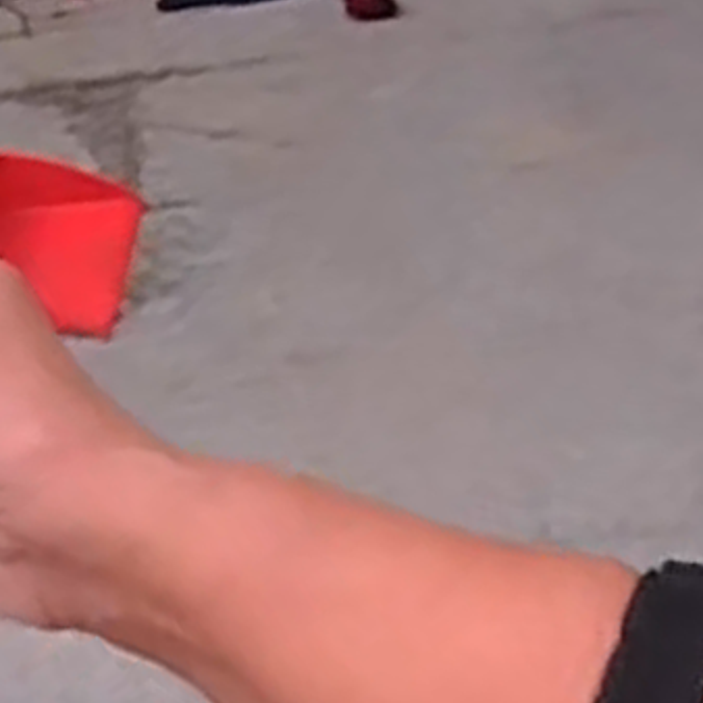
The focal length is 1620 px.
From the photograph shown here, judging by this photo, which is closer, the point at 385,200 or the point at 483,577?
the point at 483,577

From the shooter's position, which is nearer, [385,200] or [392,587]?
[392,587]

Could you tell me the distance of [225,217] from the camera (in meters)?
2.340

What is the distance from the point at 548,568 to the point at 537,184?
1897 mm

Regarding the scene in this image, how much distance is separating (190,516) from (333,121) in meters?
2.169

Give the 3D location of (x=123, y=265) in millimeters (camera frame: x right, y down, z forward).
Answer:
(-308, -117, 2177)

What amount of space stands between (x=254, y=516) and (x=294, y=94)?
222.9cm

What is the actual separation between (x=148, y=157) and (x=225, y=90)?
19.5 centimetres

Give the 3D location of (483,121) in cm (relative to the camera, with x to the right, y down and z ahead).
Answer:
(19.4, -34.0, 241.1)

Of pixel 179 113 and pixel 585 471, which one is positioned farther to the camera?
pixel 179 113

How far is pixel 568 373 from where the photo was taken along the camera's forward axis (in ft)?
6.493

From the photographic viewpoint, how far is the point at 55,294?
210.8cm

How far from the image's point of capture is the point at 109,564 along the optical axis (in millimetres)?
353

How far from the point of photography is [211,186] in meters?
2.404

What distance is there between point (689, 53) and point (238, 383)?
0.957m

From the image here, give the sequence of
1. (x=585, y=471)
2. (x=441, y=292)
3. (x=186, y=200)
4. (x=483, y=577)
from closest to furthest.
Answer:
(x=483, y=577) < (x=585, y=471) < (x=441, y=292) < (x=186, y=200)

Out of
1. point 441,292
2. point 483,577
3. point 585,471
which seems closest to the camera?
point 483,577

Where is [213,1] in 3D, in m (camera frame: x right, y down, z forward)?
(-0.232, -0.589, 2.708)

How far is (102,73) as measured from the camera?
8.538ft

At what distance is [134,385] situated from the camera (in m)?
1.925

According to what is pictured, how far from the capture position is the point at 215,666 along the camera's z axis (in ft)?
1.173

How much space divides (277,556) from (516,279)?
5.810 feet

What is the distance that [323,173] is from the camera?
2.387 meters
